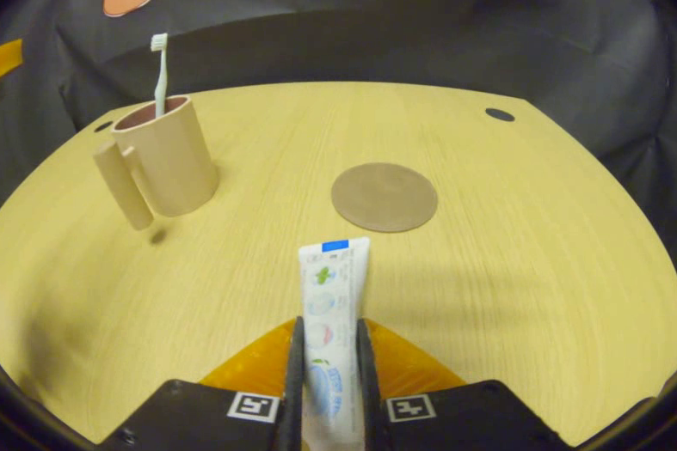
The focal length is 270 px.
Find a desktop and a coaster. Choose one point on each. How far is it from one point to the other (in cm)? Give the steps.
Desktop: at (524, 259), depth: about 17.3 cm
Coaster: at (384, 197), depth: about 23.4 cm
Offset across the image: about 11.8 cm
Depth offset = 23.4 - 17.3 = 6.1 cm
Straight-line distance = sqrt(offset across the image^2 + depth offset^2) = sqrt(11.8^2 + 6.1^2) = 13.3 cm
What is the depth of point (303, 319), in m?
0.137
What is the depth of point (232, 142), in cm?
32.7
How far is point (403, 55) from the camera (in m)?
0.459
